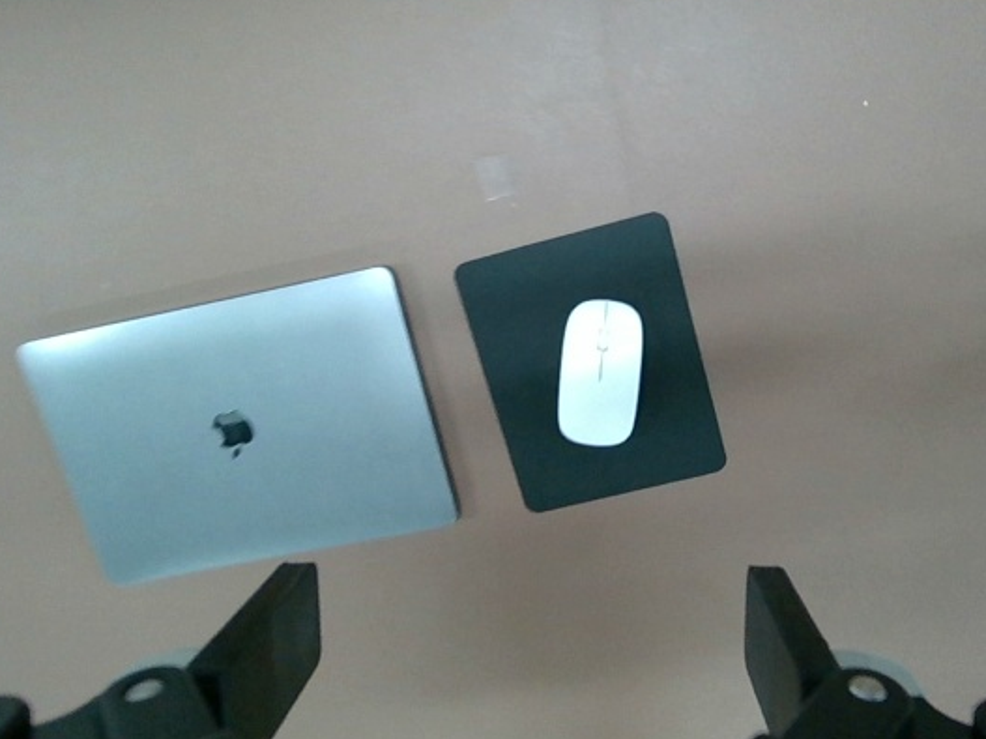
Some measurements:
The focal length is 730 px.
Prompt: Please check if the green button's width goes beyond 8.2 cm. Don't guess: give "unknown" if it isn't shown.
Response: unknown

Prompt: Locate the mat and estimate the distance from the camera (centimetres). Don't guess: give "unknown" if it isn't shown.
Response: (521, 416), 56.5 cm

